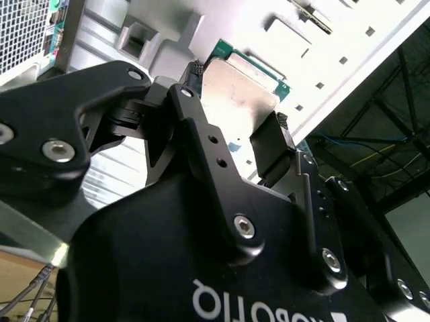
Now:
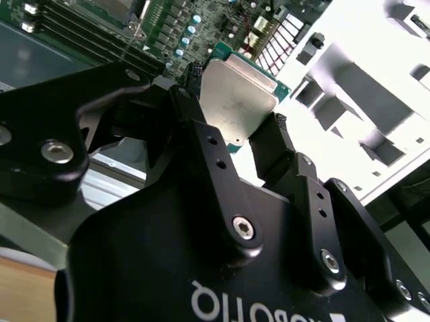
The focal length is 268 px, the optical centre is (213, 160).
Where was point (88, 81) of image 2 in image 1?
on the gripper
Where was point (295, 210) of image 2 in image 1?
on the gripper
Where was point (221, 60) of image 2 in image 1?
moved
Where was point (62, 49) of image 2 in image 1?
out of view
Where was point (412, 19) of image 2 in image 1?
out of view
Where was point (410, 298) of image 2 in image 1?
on the gripper
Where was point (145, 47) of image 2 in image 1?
out of view
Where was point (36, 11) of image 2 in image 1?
out of view
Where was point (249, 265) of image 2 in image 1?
on the gripper
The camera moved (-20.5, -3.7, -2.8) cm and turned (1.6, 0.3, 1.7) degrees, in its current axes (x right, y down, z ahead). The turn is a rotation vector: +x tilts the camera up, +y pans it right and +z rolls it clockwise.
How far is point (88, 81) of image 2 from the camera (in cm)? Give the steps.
Match in image 1: it moves with the camera, so can't triangulate
Depth by eye ≈ 9.0 cm
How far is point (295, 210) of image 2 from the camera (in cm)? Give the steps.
Match in image 1: it moves with the camera, so can't triangulate
Depth by eye ≈ 9.9 cm
